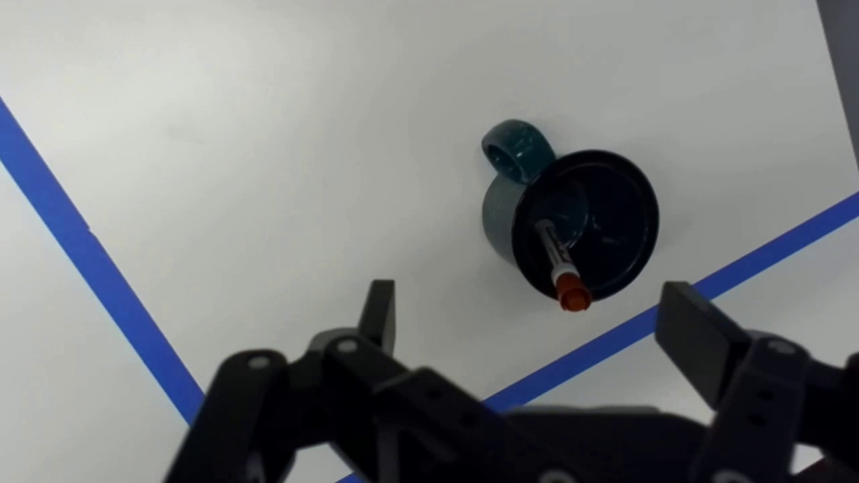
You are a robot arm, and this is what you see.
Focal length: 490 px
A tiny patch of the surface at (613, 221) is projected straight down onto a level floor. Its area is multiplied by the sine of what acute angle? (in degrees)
7
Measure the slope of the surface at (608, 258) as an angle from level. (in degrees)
84
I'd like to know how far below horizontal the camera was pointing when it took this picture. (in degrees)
74
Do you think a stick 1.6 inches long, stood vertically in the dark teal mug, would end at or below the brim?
yes
